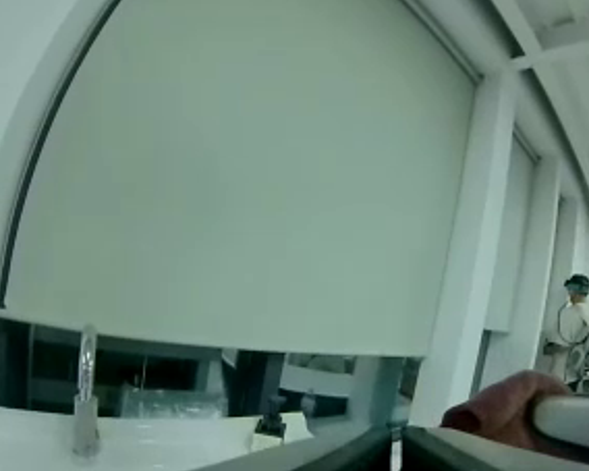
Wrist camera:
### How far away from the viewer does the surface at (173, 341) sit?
The depth is 80.1 cm.

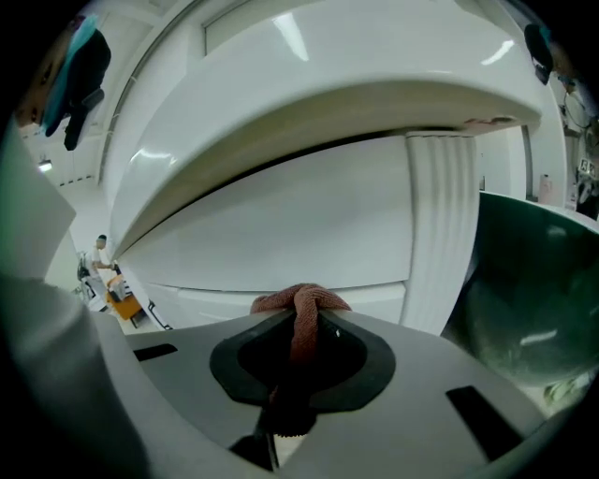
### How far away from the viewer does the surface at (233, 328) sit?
The depth is 6.3 cm.

